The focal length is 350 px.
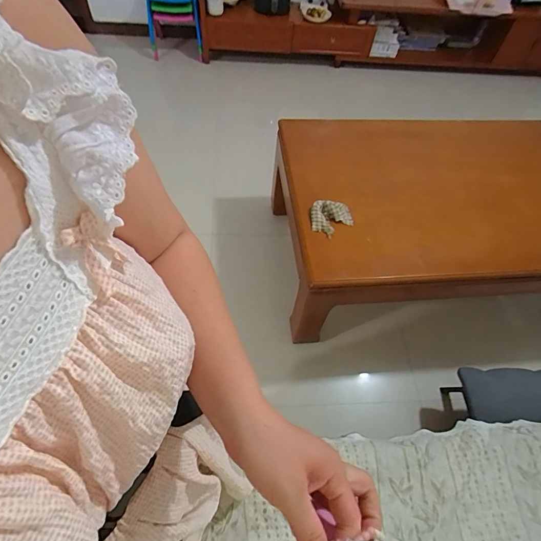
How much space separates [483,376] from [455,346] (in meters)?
0.513

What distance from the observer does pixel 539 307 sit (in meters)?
1.584

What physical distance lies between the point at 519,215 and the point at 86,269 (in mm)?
1361

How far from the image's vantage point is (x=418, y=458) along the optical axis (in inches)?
33.15

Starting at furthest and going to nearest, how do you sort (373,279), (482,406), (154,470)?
(482,406)
(373,279)
(154,470)

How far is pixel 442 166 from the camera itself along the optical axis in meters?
1.261

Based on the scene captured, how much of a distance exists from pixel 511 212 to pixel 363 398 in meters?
0.847

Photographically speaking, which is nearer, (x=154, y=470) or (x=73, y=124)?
(x=73, y=124)

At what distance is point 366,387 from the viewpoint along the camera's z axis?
1405 mm

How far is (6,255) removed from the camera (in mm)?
163

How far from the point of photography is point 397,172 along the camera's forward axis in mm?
1270

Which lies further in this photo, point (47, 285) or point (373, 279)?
point (373, 279)

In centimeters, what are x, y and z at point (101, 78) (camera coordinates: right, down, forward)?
(-8.9, -10.1, 18.1)

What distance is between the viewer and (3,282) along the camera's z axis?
163 millimetres

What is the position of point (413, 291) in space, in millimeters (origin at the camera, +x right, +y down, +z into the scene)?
(476, 69, 1151)

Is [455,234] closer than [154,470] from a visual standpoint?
No

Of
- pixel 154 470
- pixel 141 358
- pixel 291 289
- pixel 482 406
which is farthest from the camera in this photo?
pixel 291 289

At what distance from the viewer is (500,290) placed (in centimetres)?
114.5

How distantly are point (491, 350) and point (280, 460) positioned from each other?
181.8 cm

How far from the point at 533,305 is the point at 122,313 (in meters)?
1.903

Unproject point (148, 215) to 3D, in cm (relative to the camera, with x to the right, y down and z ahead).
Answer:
(-10.2, -4.6, 29.0)

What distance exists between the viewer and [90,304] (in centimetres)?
20.4

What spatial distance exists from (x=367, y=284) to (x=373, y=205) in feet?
1.037
